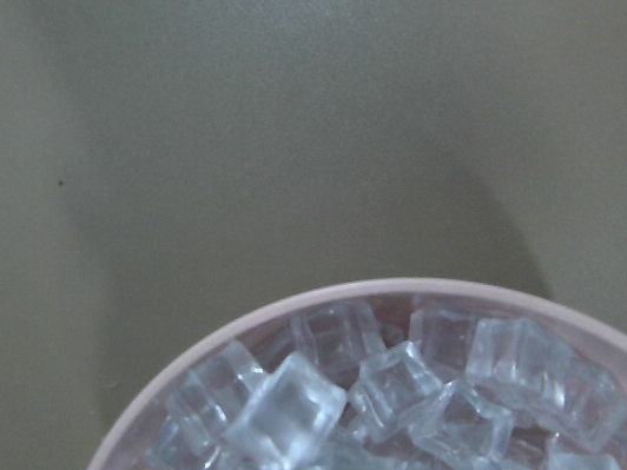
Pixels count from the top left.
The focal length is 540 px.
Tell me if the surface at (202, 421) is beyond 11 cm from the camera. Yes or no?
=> yes
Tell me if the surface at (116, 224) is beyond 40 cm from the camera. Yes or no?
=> no
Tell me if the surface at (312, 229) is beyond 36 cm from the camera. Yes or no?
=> no
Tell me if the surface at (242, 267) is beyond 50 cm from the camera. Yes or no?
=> no
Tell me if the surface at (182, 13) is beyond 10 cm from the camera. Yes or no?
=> yes
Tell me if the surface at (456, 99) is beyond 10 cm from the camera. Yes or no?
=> yes
